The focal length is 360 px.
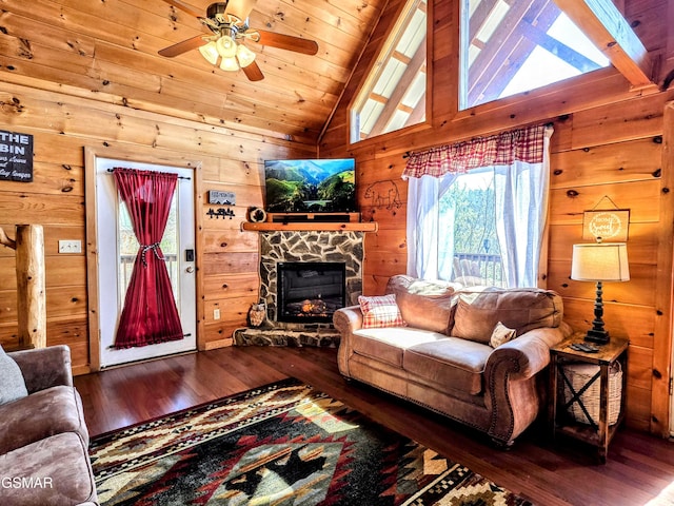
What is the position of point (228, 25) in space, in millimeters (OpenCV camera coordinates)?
(-663, -1381, 2201)

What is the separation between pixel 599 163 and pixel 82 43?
4.31m

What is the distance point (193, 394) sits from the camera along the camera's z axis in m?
3.07

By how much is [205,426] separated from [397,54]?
4196 millimetres

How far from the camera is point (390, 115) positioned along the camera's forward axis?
14.0ft

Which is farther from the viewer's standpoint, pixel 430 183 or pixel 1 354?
pixel 430 183

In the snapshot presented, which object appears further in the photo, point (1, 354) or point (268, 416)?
point (268, 416)

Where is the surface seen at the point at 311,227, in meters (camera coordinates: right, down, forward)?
(-0.31, -0.31, 4.41)

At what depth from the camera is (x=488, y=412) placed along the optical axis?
2.30m

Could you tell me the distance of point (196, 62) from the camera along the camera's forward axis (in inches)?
144

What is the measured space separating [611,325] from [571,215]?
0.85 meters

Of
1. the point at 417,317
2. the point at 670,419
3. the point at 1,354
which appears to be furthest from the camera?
the point at 417,317

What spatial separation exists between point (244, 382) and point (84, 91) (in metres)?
3.12

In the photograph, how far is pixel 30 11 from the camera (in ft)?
9.25

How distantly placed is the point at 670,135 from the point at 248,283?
13.6 feet

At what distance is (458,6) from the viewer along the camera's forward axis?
137 inches

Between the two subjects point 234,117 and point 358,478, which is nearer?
point 358,478

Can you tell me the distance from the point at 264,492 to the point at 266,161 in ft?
11.7

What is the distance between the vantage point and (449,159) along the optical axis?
354 cm

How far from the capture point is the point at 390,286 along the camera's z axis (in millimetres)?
3740

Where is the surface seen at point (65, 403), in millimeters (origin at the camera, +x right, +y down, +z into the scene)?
(-1375, 761, 1834)

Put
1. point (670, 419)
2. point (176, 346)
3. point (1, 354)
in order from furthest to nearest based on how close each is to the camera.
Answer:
point (176, 346), point (670, 419), point (1, 354)

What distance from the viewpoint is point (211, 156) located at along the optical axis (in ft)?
13.9
